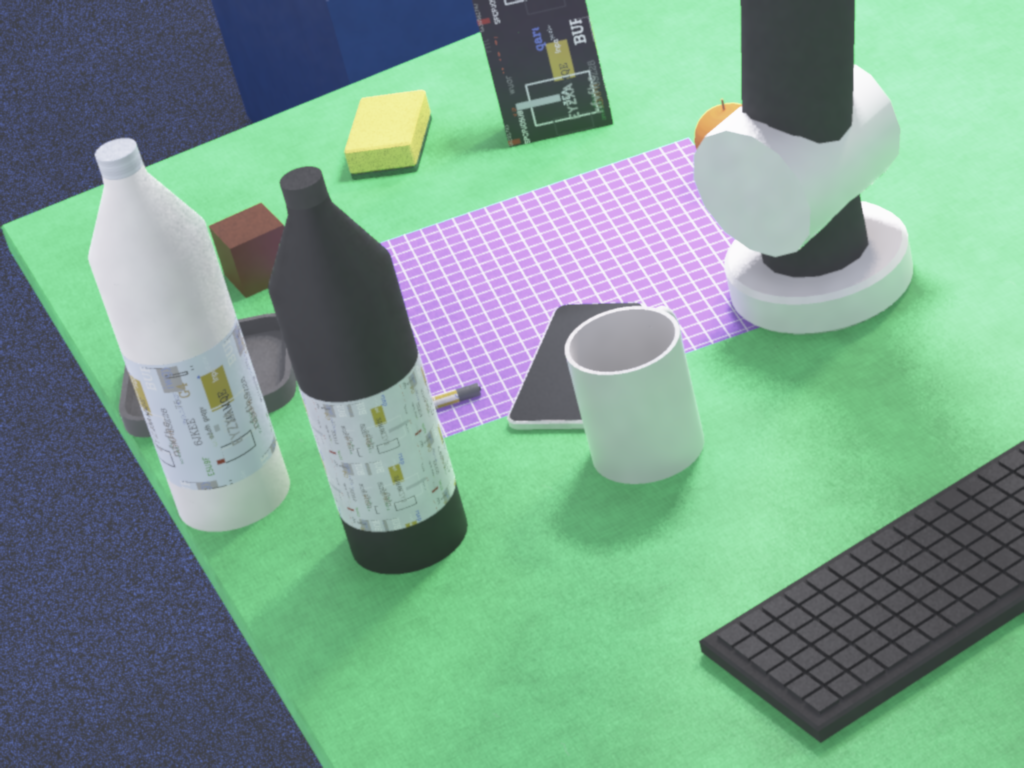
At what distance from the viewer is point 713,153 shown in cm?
220.2

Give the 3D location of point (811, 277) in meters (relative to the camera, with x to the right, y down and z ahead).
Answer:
(0.229, -0.082, 2.246)

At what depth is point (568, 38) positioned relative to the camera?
2526 millimetres

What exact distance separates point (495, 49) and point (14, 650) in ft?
4.083

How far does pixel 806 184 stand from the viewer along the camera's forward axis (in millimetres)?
2161

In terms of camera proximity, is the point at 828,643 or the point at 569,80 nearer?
the point at 828,643

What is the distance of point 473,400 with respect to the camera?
2.273m

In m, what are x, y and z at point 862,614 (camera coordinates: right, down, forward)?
(0.232, 0.152, 1.938)

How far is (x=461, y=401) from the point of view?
227.6 centimetres

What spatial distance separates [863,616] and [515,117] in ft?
2.538

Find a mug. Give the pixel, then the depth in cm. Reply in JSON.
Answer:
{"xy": [635, 394], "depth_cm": 209.3}

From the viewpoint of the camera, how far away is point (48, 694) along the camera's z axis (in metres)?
3.372

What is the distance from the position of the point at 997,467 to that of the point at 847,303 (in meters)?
0.240

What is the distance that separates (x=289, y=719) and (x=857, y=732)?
1.453 m

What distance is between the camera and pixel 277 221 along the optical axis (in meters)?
2.464

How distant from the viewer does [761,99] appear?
216.1 cm

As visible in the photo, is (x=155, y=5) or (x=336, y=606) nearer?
(x=336, y=606)

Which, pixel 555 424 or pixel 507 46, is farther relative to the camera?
pixel 507 46
